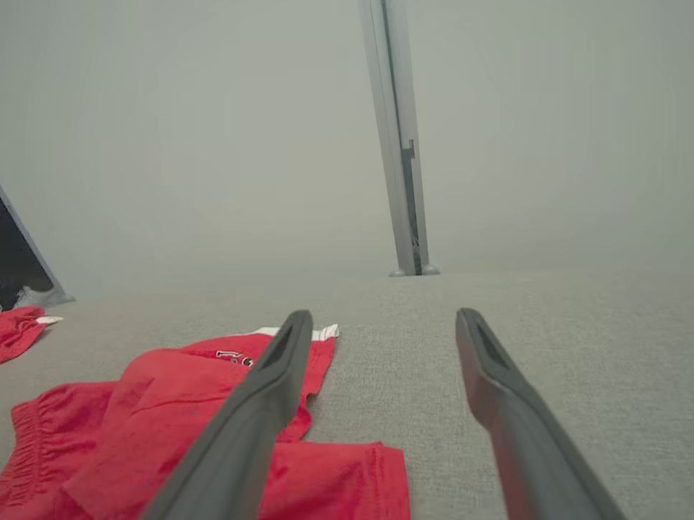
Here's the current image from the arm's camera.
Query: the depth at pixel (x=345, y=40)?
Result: 24.6 in.
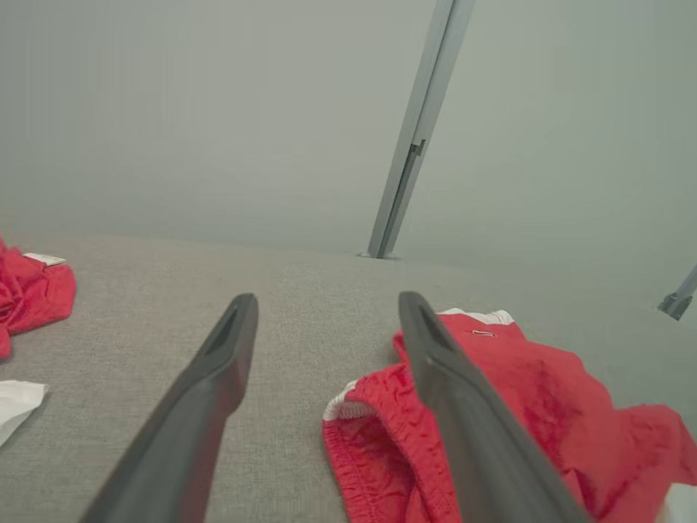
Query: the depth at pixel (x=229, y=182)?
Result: 26.7 in.
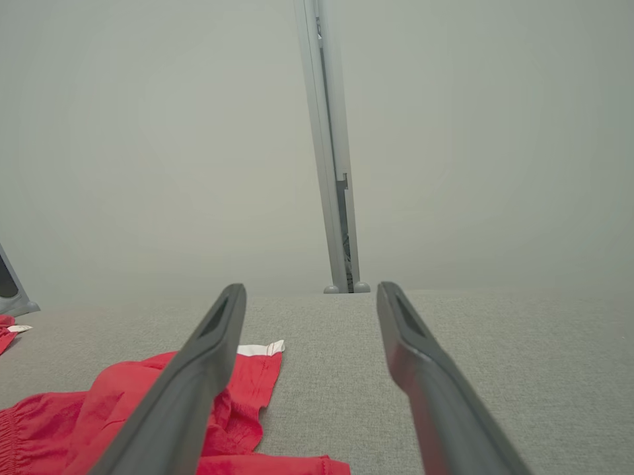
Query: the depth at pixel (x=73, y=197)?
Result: 32.0 in.
